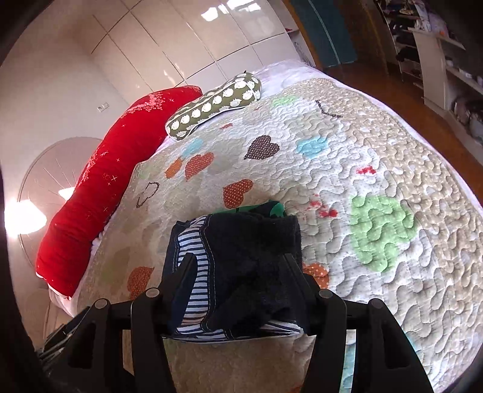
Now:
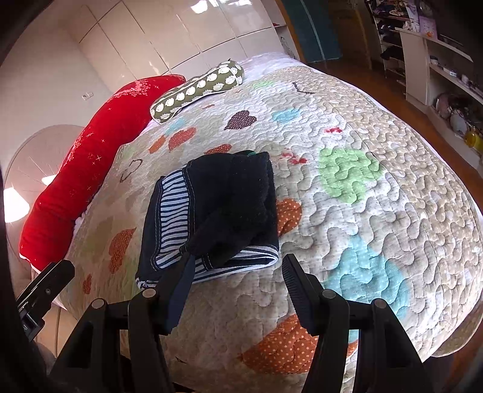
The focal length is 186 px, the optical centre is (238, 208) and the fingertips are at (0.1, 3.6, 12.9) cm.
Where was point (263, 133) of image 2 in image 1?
[288, 169]
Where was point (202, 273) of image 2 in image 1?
[224, 339]
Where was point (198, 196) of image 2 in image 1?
[218, 265]
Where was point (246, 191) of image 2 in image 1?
[273, 266]
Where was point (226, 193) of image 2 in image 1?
[248, 267]
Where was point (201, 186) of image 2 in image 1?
[221, 254]
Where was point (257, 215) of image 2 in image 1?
[283, 295]
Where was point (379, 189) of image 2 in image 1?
[411, 253]
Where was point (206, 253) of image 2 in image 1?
[228, 328]
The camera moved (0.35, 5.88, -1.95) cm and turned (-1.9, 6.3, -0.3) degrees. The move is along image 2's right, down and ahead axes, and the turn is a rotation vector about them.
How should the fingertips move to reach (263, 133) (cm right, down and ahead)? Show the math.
Match in image 1: (288, 169)
Lens distortion: too large to triangulate
Depth ≈ 29.4 cm
Right of the camera ≈ 4.3 cm
Down from the camera ≈ -12.5 cm
Offset = (right, down, depth) - fingertips = (4.3, -12.5, 29.4) - (0.1, 3.6, 12.9) = (4.2, -16.1, 16.5) cm
Between the fingers? no
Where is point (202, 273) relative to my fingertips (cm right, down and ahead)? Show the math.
Match in image 1: (224, 339)
Lens distortion: too large to triangulate
Depth ≈ 16.4 cm
Right of the camera ≈ -3.4 cm
Down from the camera ≈ 6.1 cm
Offset = (right, down, depth) - fingertips = (-3.4, 6.1, 16.4) - (0.1, 3.6, 12.9) = (-3.5, 2.5, 3.5) cm
Between the fingers? no
